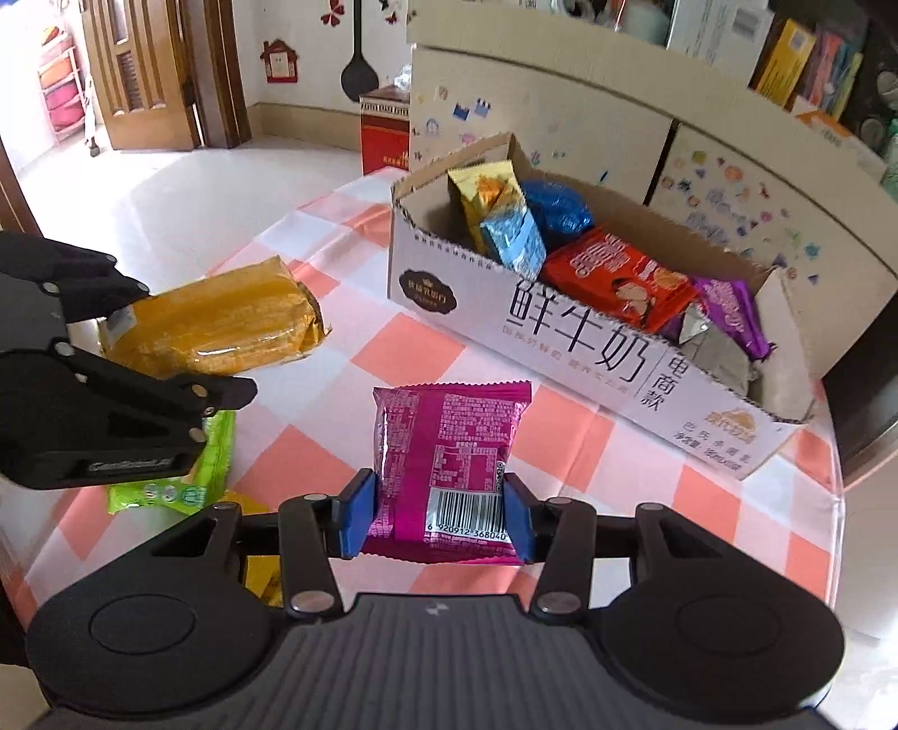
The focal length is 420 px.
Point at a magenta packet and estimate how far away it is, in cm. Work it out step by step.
Position in the image: (449, 455)
Edge pixels: (374, 466), (503, 474)
Apparent span = √((503 − 374)² + (474 − 466)²) = 129 px
Physical span ≈ 4.4 cm
Distance from the camera = focal length × physical span / apparent span = 420 × 4.4 / 129 = 14.3 cm
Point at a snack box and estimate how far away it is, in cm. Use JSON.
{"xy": [584, 348], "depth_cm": 22.5}
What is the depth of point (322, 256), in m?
0.321
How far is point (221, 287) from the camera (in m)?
0.176
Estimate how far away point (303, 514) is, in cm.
8.9
